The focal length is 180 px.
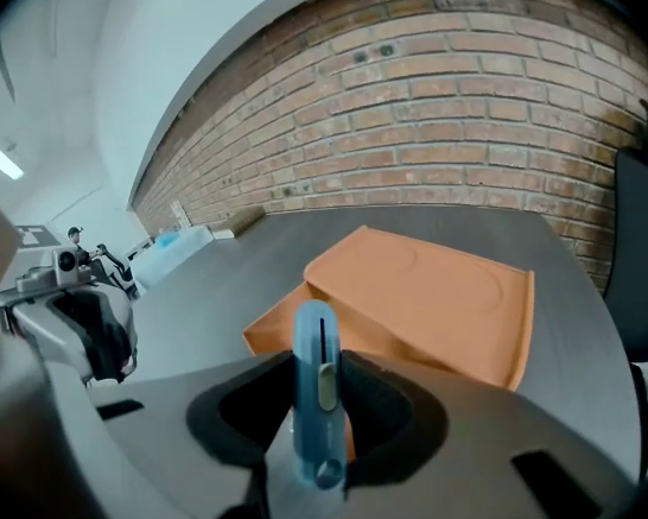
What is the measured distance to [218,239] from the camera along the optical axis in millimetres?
718

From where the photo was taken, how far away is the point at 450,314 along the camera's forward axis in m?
0.140

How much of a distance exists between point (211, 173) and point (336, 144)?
74.1 cm

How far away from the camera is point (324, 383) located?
0.293 feet

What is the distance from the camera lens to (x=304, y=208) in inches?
27.74

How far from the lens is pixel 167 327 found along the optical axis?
0.326 meters

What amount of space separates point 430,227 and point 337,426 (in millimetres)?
429

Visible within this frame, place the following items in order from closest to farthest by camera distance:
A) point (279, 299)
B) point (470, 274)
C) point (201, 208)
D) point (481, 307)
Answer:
point (481, 307) → point (470, 274) → point (279, 299) → point (201, 208)

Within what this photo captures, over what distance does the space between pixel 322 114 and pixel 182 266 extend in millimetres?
751

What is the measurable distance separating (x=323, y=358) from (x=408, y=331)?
88 millimetres

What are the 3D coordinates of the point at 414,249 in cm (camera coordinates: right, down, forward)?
(11.9, -1.3, 22.1)

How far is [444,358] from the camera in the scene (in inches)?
4.46

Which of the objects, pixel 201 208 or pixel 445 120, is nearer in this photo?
pixel 445 120

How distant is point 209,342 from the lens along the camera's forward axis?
266mm

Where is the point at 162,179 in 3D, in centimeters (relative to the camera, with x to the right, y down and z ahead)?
(-139.5, -70.5, 114.4)

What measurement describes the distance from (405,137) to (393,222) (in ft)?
0.778

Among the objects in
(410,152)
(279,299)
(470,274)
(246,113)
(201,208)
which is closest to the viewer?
(470,274)

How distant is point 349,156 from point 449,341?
21.38 inches

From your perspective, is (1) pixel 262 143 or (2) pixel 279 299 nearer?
(2) pixel 279 299

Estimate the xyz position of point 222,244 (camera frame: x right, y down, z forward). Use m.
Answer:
(-0.407, -0.064, 0.656)

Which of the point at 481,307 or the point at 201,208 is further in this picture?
the point at 201,208

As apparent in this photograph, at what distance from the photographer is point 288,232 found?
569mm

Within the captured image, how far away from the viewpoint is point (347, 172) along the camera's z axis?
541 millimetres
